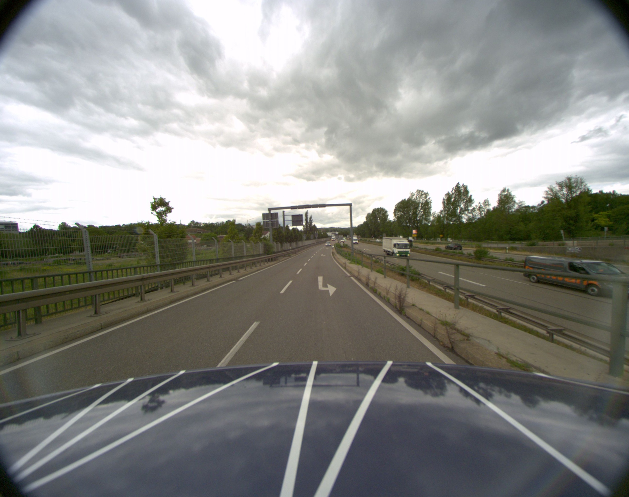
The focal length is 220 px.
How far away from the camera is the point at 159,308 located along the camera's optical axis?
642 cm

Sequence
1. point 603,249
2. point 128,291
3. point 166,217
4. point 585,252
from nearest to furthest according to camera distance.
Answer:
point 128,291, point 166,217, point 603,249, point 585,252

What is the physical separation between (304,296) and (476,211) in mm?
79708

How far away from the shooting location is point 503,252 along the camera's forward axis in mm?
38113

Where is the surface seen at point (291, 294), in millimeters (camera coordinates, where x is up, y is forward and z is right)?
(-1627, 8328, -919)

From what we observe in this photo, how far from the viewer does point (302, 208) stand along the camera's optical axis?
30.4m

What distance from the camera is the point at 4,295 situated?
162 inches

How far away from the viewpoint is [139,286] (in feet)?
21.0

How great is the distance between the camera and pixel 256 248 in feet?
70.8

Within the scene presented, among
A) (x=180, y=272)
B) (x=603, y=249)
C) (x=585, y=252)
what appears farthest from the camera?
(x=585, y=252)

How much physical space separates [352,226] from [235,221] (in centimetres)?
1609

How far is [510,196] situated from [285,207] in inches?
2293

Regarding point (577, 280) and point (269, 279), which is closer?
point (269, 279)

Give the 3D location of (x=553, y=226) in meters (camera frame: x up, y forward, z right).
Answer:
(5.37, 47.74, 51.38)

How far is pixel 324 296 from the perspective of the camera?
7640mm

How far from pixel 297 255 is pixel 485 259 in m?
26.9

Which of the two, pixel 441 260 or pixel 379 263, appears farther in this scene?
pixel 441 260

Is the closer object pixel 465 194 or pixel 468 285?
pixel 468 285

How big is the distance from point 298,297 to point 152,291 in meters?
5.17

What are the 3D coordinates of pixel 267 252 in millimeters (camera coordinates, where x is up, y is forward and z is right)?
(-112, 24417, -5348)

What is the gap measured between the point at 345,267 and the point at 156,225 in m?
11.6

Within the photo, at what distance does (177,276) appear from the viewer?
8.05 m

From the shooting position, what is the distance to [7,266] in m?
4.35
